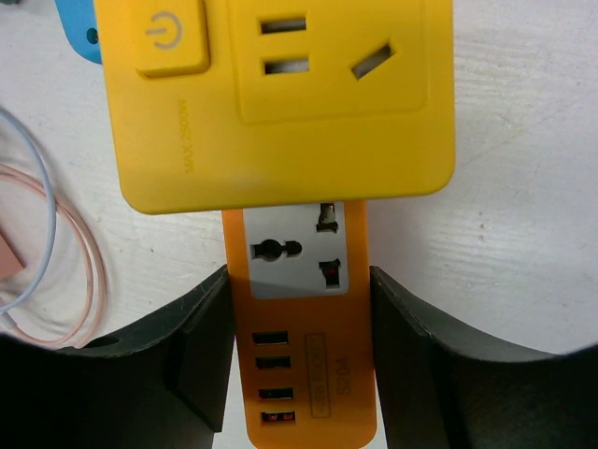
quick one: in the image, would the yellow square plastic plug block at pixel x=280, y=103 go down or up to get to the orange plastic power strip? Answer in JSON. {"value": "down"}
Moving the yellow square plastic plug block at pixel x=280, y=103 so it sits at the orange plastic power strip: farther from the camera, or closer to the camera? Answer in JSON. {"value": "farther"}
